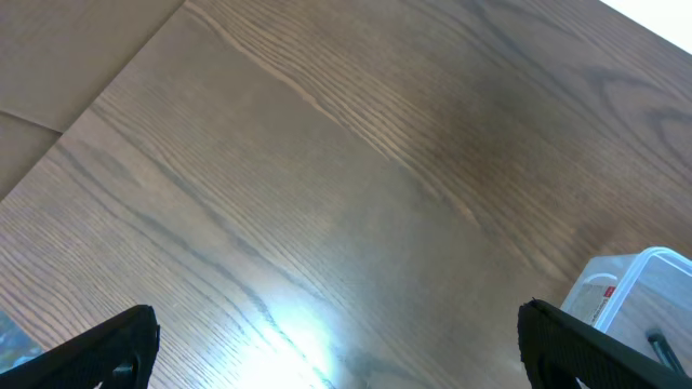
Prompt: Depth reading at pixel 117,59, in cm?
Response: 49.0

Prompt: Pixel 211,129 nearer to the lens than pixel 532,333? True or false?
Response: False

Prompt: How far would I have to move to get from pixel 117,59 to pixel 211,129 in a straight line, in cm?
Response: 17.8

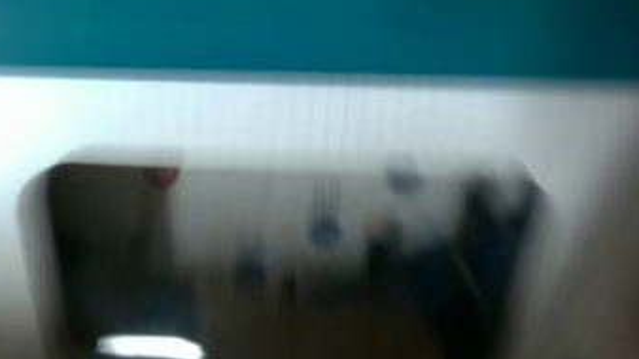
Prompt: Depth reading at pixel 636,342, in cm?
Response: 15.9

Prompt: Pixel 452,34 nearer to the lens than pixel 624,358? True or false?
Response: True

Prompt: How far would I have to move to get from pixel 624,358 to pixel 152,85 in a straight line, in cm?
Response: 15.0

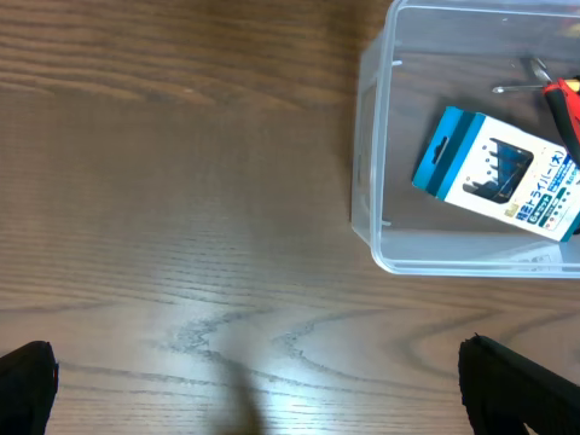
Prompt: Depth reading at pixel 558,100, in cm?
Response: 35.5

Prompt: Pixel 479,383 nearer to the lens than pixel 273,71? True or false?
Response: True

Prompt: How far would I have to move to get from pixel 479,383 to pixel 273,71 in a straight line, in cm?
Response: 30.4

